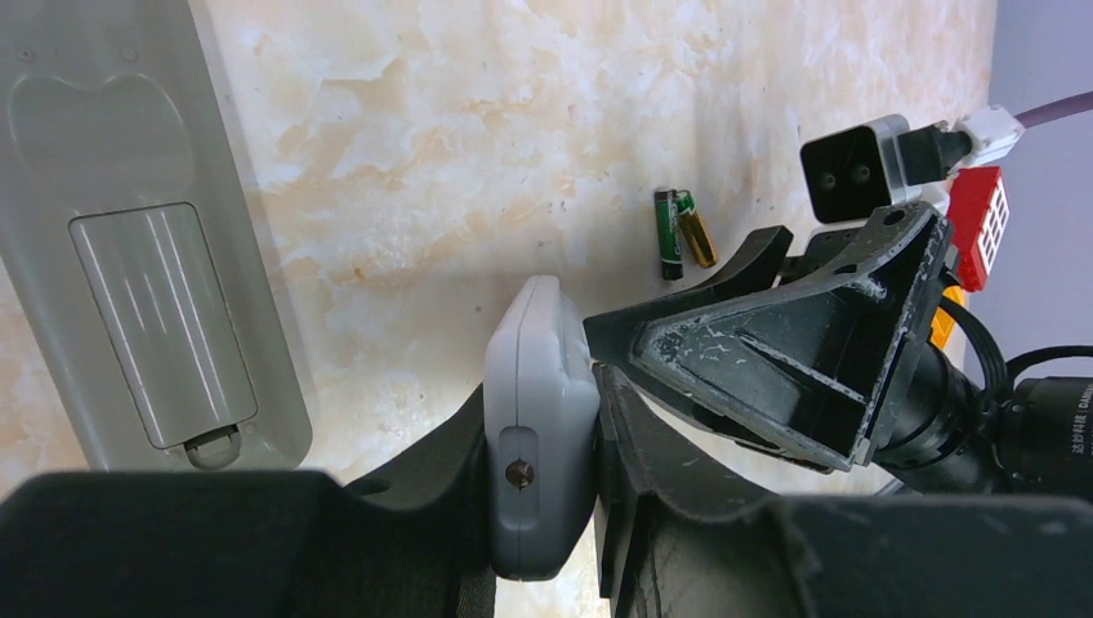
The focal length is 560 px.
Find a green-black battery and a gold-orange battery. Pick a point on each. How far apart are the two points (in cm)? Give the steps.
Green-black battery: at (661, 196), depth ≈ 26.0 cm
Gold-orange battery: at (692, 225), depth ≈ 27.3 cm
Offset across the image ≈ 2.1 cm
Depth offset = 27.3 - 26.0 = 1.3 cm
Total distance = √(offset across the image² + depth offset²) = √(2.1² + 1.3²) = 2.5 cm
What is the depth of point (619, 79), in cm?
24.1
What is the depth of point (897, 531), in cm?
3.2
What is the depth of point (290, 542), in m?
0.030
